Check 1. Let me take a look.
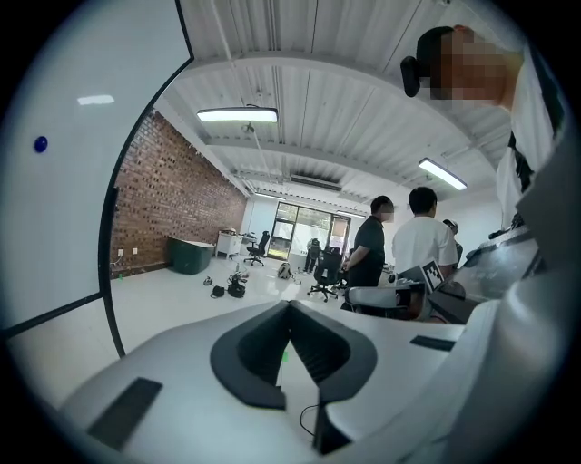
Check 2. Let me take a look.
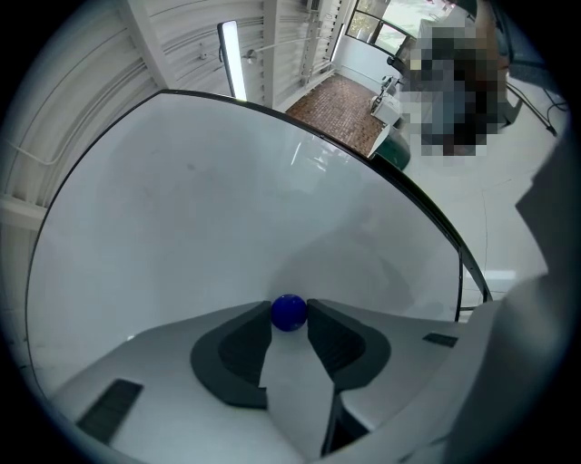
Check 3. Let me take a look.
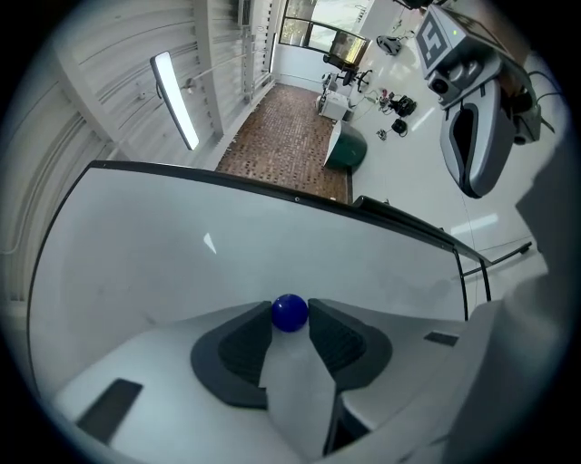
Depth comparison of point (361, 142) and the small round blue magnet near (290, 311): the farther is point (361, 142).
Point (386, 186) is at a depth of 1.7m.
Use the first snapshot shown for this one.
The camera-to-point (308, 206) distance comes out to 6.3m.
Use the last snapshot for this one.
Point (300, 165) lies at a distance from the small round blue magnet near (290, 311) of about 3.0m.
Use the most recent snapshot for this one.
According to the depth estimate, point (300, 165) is 2.7m from the camera.
